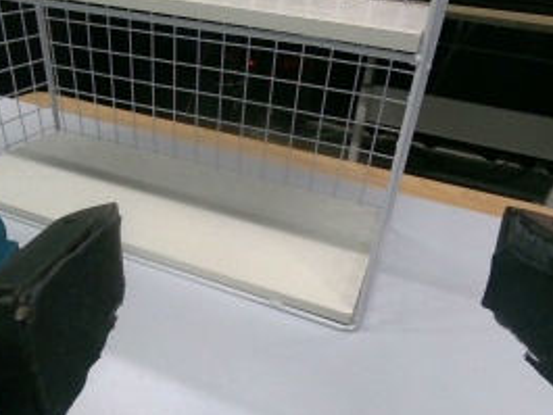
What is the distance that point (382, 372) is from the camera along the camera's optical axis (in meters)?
0.293

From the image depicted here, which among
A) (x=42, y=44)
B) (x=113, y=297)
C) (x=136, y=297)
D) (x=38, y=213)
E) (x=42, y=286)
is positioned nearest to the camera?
(x=42, y=286)

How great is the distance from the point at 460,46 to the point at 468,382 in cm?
176.8

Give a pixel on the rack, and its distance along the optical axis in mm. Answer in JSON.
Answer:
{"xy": [184, 209], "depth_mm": 408}

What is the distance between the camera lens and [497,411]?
27.6 cm

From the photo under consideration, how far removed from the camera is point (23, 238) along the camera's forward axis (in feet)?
1.223

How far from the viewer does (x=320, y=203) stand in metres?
0.439

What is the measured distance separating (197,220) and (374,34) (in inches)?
8.98

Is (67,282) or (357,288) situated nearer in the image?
(67,282)

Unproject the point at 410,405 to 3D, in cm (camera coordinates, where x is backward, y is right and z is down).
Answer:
(-27.3, 8.0, 11.9)

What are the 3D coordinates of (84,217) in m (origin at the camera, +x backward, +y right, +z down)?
(-0.088, -0.038, 0.002)

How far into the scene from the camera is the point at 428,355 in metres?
0.309

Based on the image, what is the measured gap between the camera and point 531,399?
0.287 m

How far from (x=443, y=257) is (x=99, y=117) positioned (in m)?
0.447

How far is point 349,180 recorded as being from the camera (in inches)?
19.54

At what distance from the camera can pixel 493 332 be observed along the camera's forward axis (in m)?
0.333

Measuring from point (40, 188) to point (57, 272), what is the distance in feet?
1.298

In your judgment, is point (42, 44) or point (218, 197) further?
point (42, 44)
